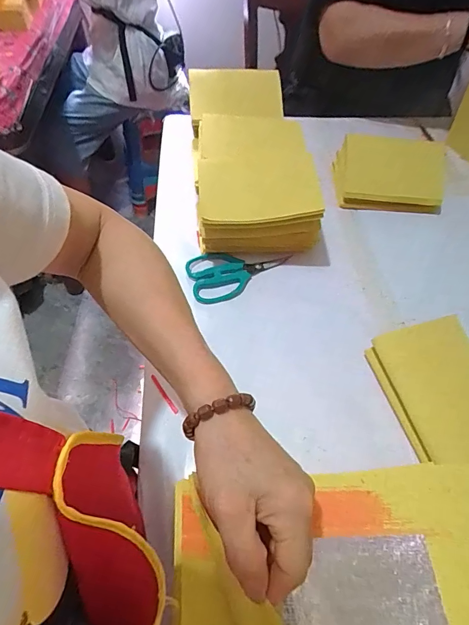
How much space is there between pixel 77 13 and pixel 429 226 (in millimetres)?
1671

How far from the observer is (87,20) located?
152.1cm

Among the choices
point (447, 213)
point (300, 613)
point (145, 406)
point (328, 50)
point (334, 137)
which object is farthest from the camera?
point (334, 137)

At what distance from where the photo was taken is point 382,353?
0.444 meters

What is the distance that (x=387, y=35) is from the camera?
25.48 inches

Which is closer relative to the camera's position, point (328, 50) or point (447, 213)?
point (447, 213)

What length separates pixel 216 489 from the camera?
207mm

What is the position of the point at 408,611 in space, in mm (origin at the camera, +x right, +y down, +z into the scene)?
(112, 193, 242)

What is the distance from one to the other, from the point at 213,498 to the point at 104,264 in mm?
184

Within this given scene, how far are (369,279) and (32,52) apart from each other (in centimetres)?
124.4

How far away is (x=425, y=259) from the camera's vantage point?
648mm

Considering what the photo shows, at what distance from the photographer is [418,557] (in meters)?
0.256

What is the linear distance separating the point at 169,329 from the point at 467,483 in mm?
245

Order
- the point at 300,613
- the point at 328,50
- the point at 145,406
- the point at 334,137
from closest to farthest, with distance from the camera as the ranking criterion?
the point at 300,613 → the point at 145,406 → the point at 328,50 → the point at 334,137

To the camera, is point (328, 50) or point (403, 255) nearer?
point (403, 255)

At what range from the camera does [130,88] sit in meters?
1.345

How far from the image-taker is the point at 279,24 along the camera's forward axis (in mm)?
1207

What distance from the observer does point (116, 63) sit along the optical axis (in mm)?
1313

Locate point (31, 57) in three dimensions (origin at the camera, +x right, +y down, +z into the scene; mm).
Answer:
(-631, -794, 1167)

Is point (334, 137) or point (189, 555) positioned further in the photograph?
point (334, 137)

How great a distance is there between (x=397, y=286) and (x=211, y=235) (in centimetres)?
36.0

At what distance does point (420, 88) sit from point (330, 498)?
830mm

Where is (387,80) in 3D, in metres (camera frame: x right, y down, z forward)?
(0.306, -0.464, 0.751)
